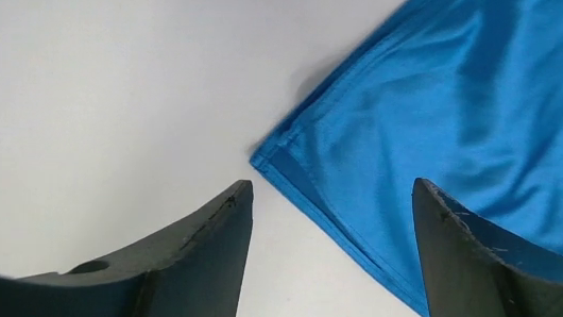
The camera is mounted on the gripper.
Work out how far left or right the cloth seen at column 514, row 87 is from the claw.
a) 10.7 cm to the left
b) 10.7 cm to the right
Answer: b
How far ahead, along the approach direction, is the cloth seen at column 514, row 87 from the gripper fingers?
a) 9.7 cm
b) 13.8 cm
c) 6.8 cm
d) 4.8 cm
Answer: a
